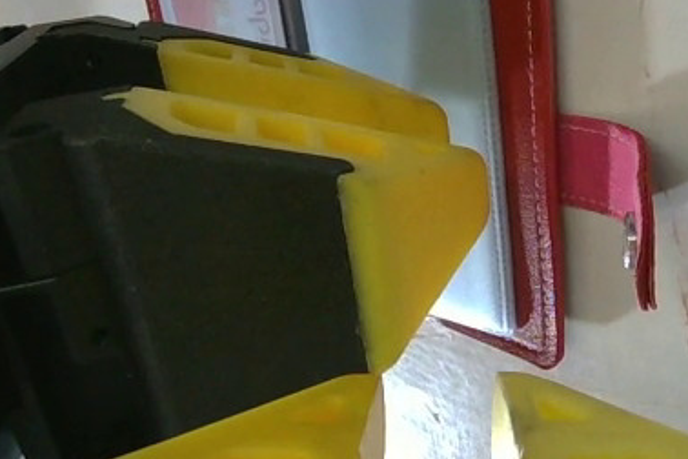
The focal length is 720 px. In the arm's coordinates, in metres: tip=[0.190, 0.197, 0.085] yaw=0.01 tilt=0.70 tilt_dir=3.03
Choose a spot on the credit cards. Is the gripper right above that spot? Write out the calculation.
Credit cards: pixel (224, 11)
Going straight down, the gripper lands at: (671, 212)
Gap right in the picture ~ -0.138 m
Gap up in the picture ~ 0.024 m
Picture right, in the arm's axes = (cos(yaw), sin(yaw)) = (cos(0.01), sin(0.01)) = (1.000, 0.010)
Picture up, in the arm's axes = (-sin(yaw), cos(yaw)) = (-0.010, 1.000)
Move = gap right * picture right + gap up * picture up = -0.138 * (1.000, 0.010) + 0.024 * (-0.010, 1.000) = (-0.138, 0.023) m
Goal = tip + move = (0.190, 0.197) + (-0.138, 0.023) = (0.052, 0.220) m
Length of the move = sqrt((-0.138)**2 + 0.023**2) = 0.140 m
Lined up (within 0.02 m)? 0.140 >= 0.02, so no
